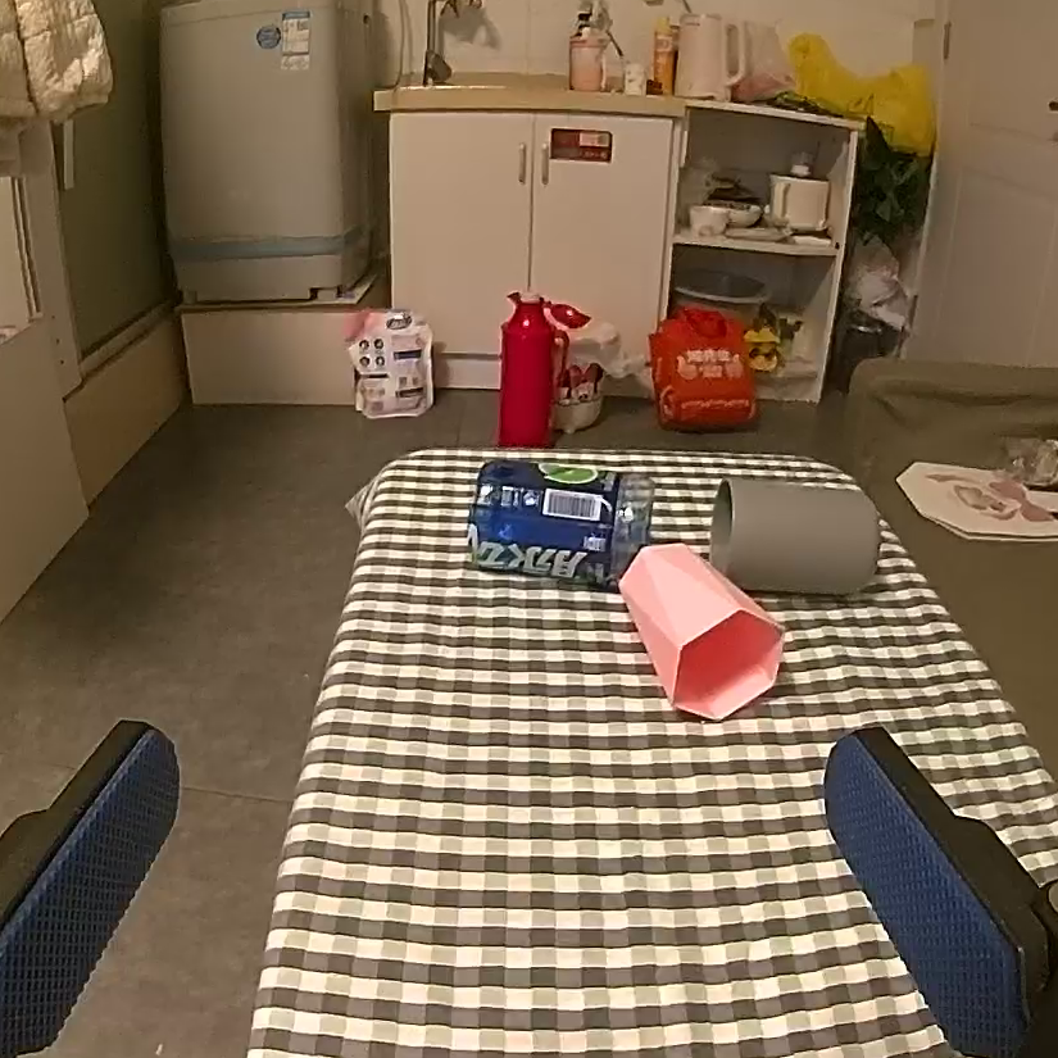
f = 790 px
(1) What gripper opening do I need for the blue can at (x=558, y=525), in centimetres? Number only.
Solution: 7.6
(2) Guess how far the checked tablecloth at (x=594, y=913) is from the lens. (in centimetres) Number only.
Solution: 29.9
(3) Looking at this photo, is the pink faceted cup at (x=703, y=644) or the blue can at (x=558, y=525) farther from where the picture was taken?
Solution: blue can
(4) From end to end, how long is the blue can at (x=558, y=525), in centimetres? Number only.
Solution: 11.3
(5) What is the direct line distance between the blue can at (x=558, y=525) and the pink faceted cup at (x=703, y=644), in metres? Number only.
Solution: 0.119
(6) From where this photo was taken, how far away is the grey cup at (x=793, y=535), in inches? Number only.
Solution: 18.1
